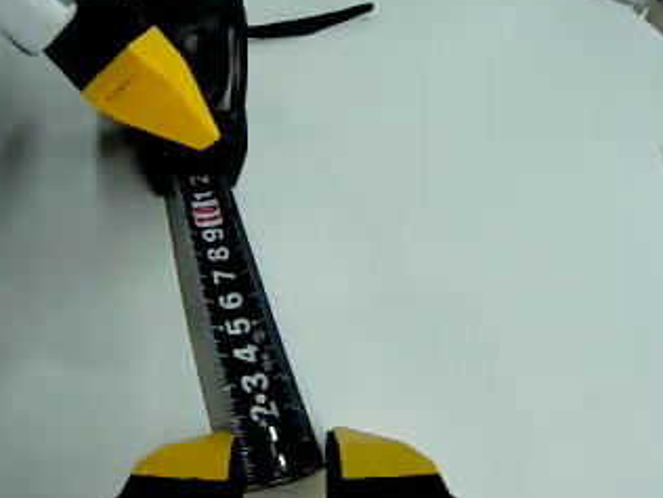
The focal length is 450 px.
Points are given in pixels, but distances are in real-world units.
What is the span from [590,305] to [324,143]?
0.15m

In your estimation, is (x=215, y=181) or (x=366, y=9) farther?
(x=366, y=9)

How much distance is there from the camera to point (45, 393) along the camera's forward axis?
0.393 feet

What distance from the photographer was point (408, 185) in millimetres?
210

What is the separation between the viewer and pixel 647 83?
418 millimetres

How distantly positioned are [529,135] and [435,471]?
0.777 feet

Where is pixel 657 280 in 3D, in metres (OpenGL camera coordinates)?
(0.192, -0.021, -0.209)

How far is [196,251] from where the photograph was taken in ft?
0.50

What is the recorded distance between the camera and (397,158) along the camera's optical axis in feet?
0.72

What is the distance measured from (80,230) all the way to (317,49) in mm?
196

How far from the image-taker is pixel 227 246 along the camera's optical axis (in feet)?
0.51

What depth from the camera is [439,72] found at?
28.9 cm

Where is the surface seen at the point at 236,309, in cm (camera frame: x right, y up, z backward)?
(-3.0, -2.0, -13.9)

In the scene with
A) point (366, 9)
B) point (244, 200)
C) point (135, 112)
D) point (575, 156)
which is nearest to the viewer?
point (135, 112)

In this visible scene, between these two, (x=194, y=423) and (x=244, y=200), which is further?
(x=244, y=200)

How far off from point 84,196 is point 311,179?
10.2 cm

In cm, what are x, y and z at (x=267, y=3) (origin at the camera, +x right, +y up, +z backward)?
(-4.8, 19.6, -31.4)

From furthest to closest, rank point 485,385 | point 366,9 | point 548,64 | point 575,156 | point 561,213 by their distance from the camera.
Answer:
1. point 548,64
2. point 366,9
3. point 575,156
4. point 561,213
5. point 485,385

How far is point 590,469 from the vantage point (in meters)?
0.14

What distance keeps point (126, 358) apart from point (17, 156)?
0.413 feet

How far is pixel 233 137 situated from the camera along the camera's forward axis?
17.0 cm

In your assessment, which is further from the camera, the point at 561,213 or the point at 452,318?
the point at 561,213

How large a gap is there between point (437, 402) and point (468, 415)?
13 millimetres
